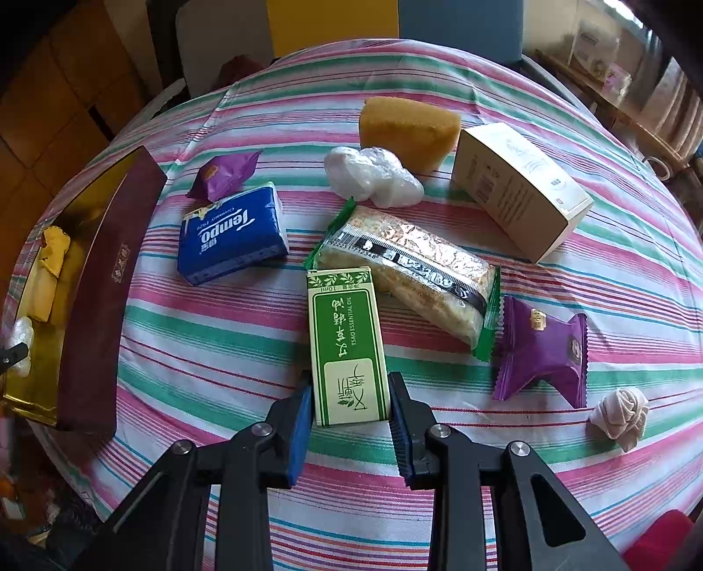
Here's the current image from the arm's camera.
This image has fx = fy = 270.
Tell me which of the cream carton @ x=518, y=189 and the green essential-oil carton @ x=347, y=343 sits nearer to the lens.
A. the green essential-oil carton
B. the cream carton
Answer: A.
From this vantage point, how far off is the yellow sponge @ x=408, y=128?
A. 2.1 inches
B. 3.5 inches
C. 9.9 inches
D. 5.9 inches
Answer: D.
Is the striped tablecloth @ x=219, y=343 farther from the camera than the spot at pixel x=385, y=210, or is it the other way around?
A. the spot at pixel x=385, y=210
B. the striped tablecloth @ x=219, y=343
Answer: A.
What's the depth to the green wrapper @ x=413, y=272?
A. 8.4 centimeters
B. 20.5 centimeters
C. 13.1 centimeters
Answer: C.
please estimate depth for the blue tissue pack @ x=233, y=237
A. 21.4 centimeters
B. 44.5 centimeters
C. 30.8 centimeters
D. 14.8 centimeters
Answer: D.
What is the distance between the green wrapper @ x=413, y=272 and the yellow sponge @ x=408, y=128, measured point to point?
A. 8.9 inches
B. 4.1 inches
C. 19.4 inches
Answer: B.
